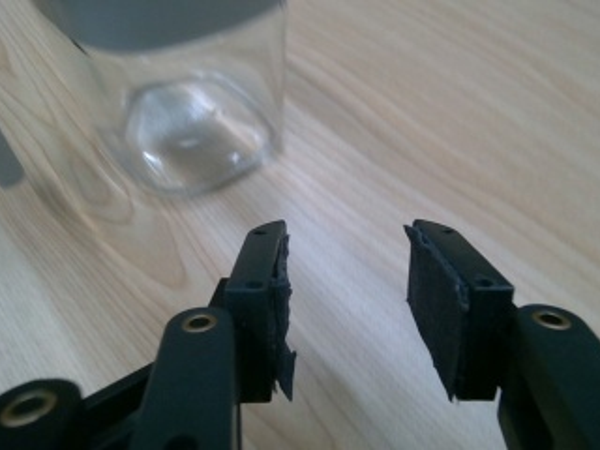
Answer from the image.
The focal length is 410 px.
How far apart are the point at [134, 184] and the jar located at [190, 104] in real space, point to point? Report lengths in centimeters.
5.4 centimeters
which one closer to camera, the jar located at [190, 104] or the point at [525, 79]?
The jar located at [190, 104]
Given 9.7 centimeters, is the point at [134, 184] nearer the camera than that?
No
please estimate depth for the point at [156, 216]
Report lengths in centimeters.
16.7 centimeters
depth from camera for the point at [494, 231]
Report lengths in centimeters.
17.5 centimeters
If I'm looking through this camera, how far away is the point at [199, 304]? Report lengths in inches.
5.8 inches
